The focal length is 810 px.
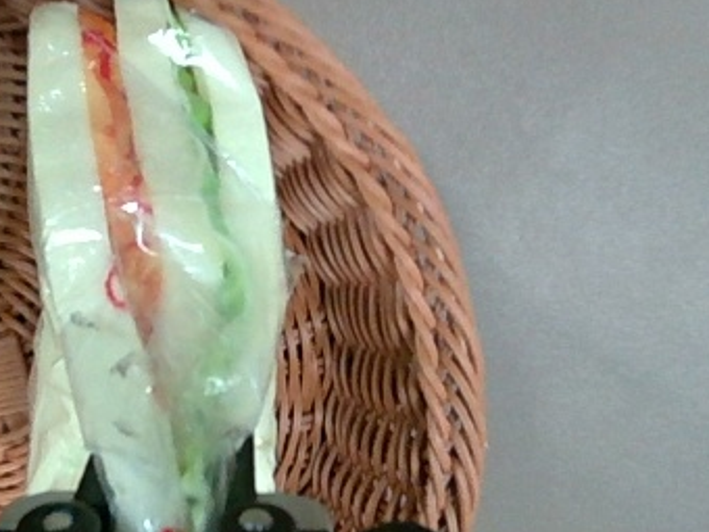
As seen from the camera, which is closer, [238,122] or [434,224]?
[238,122]

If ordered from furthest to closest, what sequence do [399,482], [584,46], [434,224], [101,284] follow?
[584,46]
[399,482]
[434,224]
[101,284]

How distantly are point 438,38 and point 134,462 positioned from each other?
17.4 centimetres

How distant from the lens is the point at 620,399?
0.296 metres

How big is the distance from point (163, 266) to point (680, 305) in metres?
0.208

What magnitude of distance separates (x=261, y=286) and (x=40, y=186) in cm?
4.3

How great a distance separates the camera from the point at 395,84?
257mm

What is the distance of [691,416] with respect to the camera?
0.987ft

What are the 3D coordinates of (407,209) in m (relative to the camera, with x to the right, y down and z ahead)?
(0.013, -0.015, 0.210)

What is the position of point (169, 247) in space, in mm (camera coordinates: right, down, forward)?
(-32, -3, 138)

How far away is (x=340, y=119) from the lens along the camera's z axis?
0.203 metres

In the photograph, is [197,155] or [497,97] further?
[497,97]

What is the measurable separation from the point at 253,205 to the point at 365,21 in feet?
0.408

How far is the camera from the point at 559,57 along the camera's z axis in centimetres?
26.2

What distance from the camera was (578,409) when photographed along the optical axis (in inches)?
11.61

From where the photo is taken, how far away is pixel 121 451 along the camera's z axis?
0.424 feet

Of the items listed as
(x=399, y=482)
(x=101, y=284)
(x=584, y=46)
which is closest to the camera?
(x=101, y=284)

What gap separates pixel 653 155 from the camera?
27.5 cm

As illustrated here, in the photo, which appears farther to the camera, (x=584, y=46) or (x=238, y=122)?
(x=584, y=46)

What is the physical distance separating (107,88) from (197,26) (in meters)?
0.024

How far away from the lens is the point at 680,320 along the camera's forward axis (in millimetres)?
291

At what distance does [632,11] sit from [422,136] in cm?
7.6

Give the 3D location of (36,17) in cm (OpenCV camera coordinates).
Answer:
(-6.4, -5.0, 15.2)
